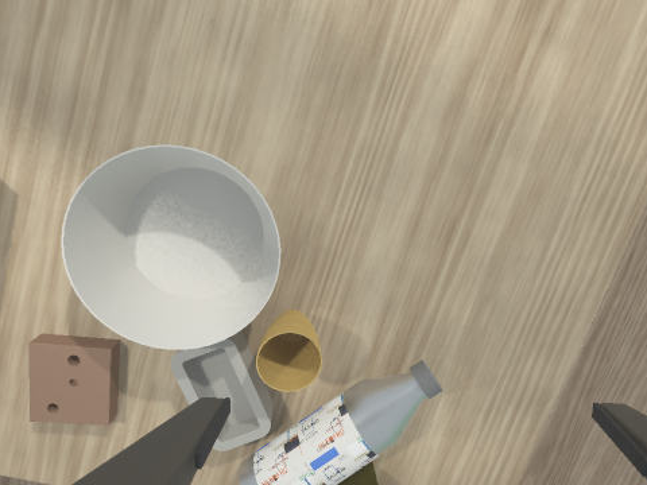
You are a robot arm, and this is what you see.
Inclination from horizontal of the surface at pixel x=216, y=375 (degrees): 0
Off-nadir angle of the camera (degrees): 13
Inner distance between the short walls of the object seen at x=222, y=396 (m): 0.08
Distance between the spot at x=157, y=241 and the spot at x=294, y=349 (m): 0.14
